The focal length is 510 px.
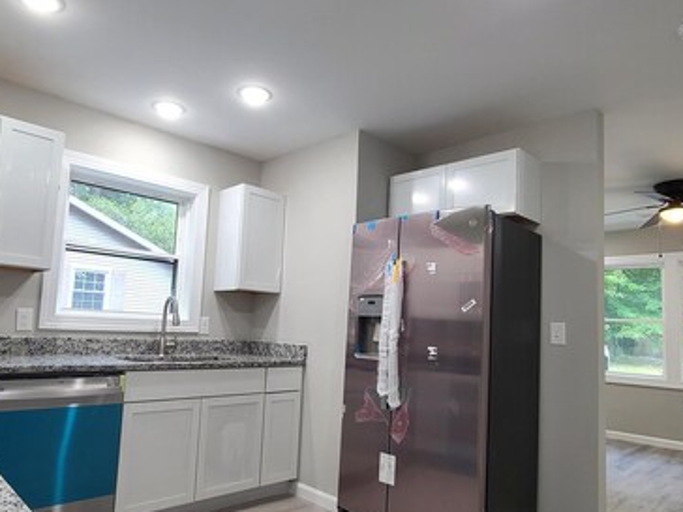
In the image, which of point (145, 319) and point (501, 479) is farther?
point (145, 319)

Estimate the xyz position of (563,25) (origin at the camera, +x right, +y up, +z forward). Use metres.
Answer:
(0.94, 0.97, 2.29)

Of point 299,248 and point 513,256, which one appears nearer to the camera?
point 513,256

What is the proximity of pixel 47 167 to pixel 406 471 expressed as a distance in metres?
2.54

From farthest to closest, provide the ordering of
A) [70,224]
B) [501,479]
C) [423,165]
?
1. [423,165]
2. [70,224]
3. [501,479]

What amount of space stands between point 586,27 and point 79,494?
125 inches

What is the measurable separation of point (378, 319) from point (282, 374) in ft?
2.70

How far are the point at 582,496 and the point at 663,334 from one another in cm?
376

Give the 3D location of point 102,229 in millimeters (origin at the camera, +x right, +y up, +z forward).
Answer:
(-1591, 165, 3334)

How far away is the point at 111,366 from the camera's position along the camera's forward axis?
2.54 meters

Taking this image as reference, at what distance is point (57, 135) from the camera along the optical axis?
279 centimetres

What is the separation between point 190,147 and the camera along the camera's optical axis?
12.2 feet

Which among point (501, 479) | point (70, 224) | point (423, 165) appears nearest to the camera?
point (501, 479)

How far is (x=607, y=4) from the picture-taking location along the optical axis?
2.15 meters

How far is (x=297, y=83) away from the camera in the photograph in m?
2.83

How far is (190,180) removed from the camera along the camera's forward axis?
3681 millimetres

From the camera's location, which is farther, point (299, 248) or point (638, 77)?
point (299, 248)

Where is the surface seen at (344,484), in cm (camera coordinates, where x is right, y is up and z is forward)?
(1, -137, 299)

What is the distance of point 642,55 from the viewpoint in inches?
98.7

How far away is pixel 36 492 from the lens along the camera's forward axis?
2.28 m

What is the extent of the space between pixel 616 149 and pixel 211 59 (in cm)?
282

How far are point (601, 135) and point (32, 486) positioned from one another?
352 centimetres

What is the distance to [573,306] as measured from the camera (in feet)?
9.62
